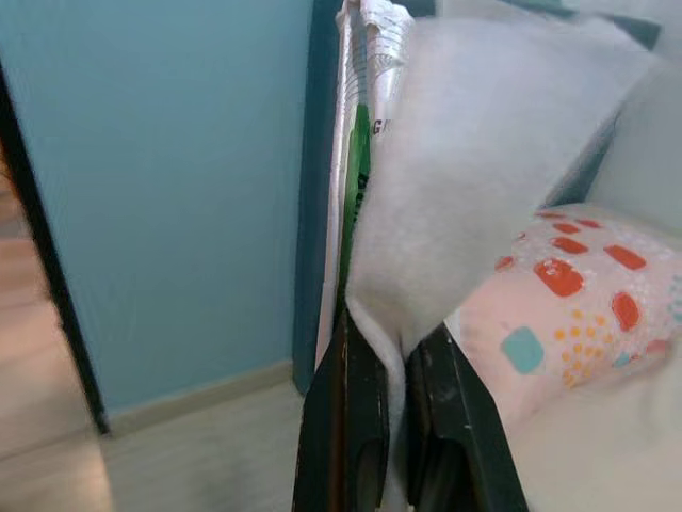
### what depth is the wrapper at (357, 128) at
0.119 m

### Depth of the spot at pixel (214, 454) from the viewer?
0.959 m

### what depth is the spot at pixel (225, 493) at
0.889 m

### Depth check: is the spot at pixel (635, 285) in front of the spot at pixel (280, 204) from the camera's point of view? Write 1 for yes and 0 for no.
1

